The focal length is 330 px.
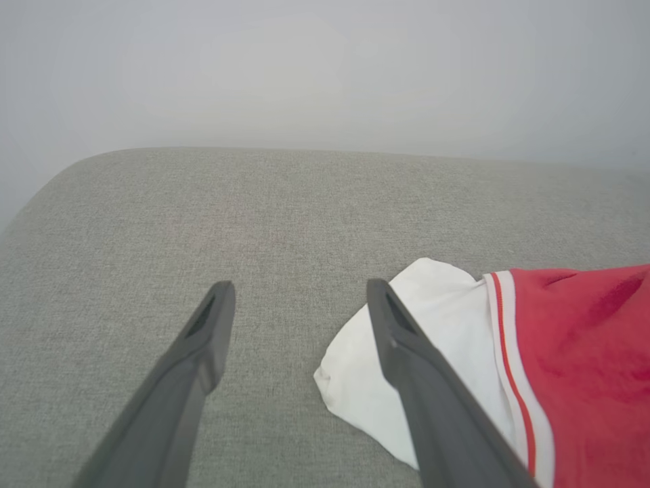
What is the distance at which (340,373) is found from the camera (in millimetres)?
193

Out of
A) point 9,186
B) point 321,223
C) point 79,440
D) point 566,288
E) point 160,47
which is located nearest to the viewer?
point 79,440

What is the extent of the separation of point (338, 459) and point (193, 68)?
480 millimetres

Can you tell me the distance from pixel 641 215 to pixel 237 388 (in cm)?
37.6

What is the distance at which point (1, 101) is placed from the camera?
1.430 ft

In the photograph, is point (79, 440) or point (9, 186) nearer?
point (79, 440)

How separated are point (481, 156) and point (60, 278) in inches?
23.95

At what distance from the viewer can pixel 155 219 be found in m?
0.29

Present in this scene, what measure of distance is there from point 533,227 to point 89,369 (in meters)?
0.35

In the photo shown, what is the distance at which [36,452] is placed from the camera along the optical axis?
0.549 feet

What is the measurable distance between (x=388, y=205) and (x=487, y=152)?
0.37 meters

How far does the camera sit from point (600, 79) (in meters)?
0.50

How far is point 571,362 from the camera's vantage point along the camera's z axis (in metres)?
0.20

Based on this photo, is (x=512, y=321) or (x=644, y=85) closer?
(x=512, y=321)

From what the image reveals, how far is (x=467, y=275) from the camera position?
0.24 meters

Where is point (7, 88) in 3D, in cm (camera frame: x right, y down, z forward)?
(-45.2, -22.1, 42.5)

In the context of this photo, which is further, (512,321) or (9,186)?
(9,186)

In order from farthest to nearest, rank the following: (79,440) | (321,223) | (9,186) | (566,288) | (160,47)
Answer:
1. (9,186)
2. (160,47)
3. (321,223)
4. (566,288)
5. (79,440)

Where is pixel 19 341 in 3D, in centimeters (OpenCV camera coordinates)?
(-20.2, 6.5, 20.5)

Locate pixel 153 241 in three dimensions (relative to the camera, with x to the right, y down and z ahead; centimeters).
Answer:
(-14.4, -0.2, 27.3)

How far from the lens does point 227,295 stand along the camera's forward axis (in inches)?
3.66

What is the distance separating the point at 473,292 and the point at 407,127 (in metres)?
0.38

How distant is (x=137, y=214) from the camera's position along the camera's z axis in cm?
30.0
